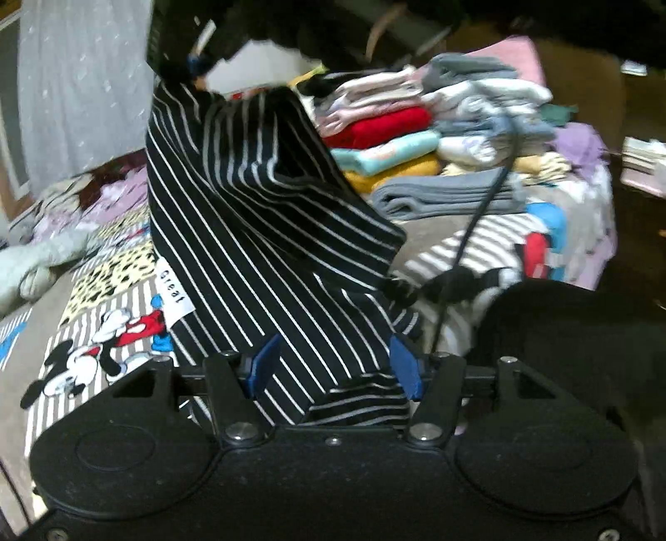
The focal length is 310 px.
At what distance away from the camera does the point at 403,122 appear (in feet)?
1.754

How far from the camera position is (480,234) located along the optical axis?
345 millimetres

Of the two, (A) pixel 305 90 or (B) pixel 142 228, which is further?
(B) pixel 142 228

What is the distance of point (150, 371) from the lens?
0.082 metres

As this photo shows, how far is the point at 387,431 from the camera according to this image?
61 millimetres

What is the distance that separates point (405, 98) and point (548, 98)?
0.338 metres

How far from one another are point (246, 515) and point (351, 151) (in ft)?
1.895

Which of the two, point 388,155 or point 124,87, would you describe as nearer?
point 388,155

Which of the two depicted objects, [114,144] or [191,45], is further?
[114,144]

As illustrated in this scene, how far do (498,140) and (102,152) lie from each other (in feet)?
6.048

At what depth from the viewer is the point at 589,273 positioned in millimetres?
465

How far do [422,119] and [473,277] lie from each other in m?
0.398

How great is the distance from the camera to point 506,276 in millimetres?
287

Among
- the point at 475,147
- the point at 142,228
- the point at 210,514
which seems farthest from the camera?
the point at 142,228

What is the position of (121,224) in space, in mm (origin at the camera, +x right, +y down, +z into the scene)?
(-787, -161, 946)

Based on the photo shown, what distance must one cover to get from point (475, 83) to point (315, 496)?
63.0 centimetres

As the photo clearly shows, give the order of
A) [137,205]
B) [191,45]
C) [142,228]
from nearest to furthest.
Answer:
[191,45] → [142,228] → [137,205]

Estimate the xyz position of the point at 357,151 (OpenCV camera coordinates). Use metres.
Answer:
(0.043, -0.212, 0.537)

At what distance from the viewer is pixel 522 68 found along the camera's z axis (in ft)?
2.315

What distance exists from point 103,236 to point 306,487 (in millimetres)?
1193

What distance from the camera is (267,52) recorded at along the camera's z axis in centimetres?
168.4

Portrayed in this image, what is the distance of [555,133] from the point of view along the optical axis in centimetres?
45.8

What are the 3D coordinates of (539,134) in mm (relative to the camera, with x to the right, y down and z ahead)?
(382, -249, 446)
